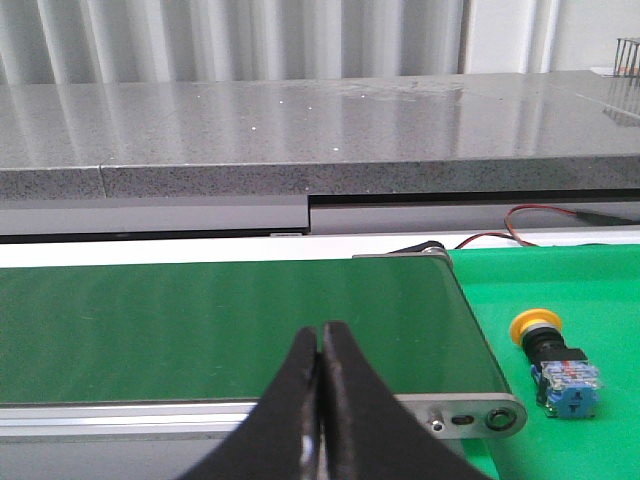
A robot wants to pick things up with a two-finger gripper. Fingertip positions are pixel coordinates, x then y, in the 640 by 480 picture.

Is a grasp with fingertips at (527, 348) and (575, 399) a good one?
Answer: No

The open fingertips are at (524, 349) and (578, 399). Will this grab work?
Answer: No

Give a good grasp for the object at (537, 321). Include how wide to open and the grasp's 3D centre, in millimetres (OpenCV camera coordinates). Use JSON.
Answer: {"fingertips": [[497, 359], [600, 370]], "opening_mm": 69, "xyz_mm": [168, 99, 360]}

